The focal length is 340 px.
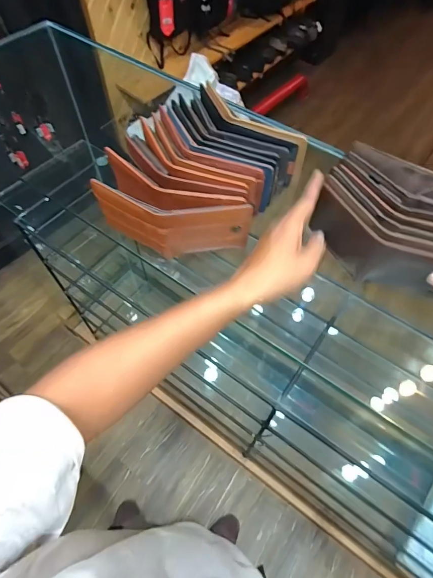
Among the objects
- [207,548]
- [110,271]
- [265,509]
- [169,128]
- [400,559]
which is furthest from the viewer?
[110,271]

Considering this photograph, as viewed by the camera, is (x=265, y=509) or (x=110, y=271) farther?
(x=110, y=271)

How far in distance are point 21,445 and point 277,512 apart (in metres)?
1.278

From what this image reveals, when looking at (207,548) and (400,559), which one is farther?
(400,559)

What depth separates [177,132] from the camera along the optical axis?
19.31 inches

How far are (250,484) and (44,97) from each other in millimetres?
1770

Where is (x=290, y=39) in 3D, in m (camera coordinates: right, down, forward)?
(0.508, -1.686, 2.352)

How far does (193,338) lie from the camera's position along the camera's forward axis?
1.231ft

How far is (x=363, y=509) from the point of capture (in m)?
1.150

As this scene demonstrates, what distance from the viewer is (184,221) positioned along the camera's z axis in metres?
0.436

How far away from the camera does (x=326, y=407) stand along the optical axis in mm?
1393

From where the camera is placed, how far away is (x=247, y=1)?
2.048 meters

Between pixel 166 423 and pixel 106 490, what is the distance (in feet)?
1.061

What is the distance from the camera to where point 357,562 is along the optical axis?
3.894 ft

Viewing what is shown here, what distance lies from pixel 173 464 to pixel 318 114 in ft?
8.175

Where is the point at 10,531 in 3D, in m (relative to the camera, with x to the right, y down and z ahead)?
(-0.142, 0.168, 0.237)

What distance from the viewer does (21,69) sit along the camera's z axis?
1342 millimetres

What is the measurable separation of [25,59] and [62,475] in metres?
1.567

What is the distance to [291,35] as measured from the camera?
7.707ft

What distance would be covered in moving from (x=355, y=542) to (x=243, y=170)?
52.52 inches

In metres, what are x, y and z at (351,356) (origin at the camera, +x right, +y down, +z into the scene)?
(0.552, 0.278, 1.379)

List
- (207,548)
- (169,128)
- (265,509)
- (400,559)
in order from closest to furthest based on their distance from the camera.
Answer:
(207,548) → (169,128) → (400,559) → (265,509)

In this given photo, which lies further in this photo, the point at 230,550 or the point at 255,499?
the point at 255,499
